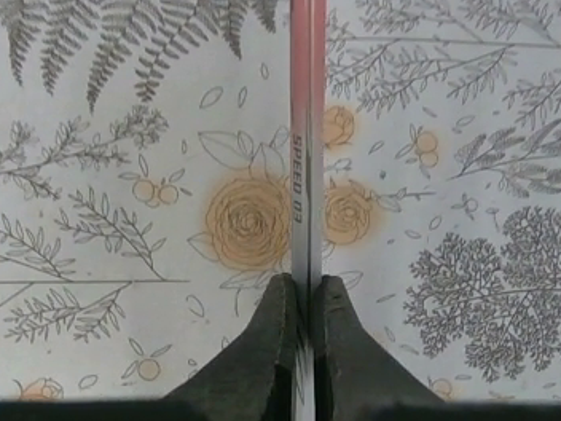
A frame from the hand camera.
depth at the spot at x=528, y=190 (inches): 11.6
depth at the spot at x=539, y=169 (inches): 11.7
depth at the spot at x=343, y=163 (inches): 11.1
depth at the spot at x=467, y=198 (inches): 11.5
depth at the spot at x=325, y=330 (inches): 4.2
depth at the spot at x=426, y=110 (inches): 11.3
